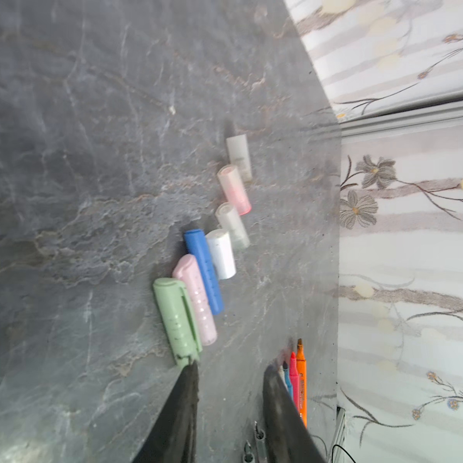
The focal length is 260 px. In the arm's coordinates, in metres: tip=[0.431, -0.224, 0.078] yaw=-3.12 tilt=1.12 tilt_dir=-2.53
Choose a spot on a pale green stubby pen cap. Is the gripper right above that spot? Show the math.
Pale green stubby pen cap: pixel (176, 321)
Going straight down, the gripper lands at: (122, 344)
Gap right in the picture ~ 0.025 m
Gap up in the picture ~ 0.006 m
Picture right, in the arm's axes = (cos(yaw), sin(yaw)) = (cos(-3.12), sin(-3.12)) = (-1.000, -0.022)
Picture up, in the arm's axes = (-sin(yaw), cos(yaw)) = (0.022, -1.000)
Move = gap right * picture right + gap up * picture up = 0.025 * (-1.000, -0.022) + 0.006 * (0.022, -1.000) = (-0.025, -0.007) m
Goal = tip + move = (0.431, -0.224) + (-0.025, -0.007) = (0.406, -0.231) m
Length of the move = sqrt((-0.025)**2 + (-0.007)**2) = 0.026 m
Lined up (within 0.02 m)? 0.026 >= 0.02, so no
